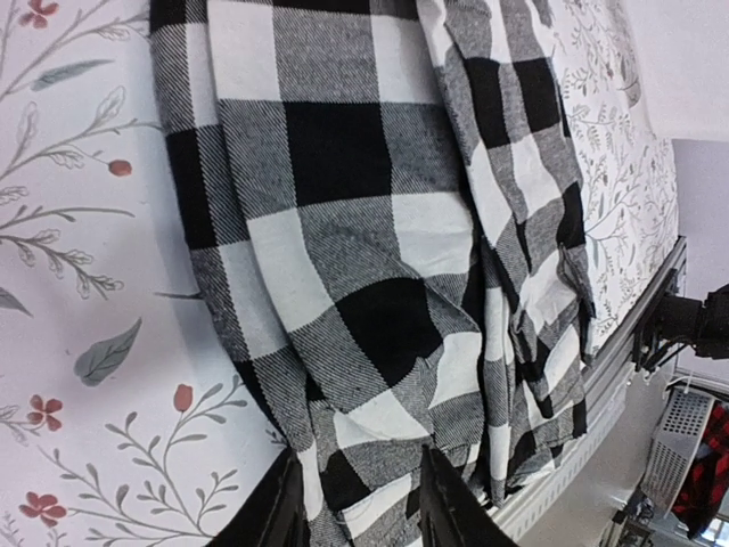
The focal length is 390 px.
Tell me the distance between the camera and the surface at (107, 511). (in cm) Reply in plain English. The camera depth at the surface at (107, 511) is 11.2 centimetres.
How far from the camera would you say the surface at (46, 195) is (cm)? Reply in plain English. The camera sees the surface at (46, 195) at a depth of 9.5 centimetres.
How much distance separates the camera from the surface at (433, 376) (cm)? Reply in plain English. The surface at (433, 376) is at a depth of 16.3 centimetres.
